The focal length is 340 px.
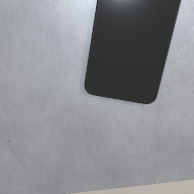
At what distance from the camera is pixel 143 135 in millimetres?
374

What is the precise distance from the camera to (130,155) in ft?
1.260

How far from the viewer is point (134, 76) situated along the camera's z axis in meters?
0.342

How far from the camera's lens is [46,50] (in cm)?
34.7

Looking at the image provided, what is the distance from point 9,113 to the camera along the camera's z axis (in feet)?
1.227
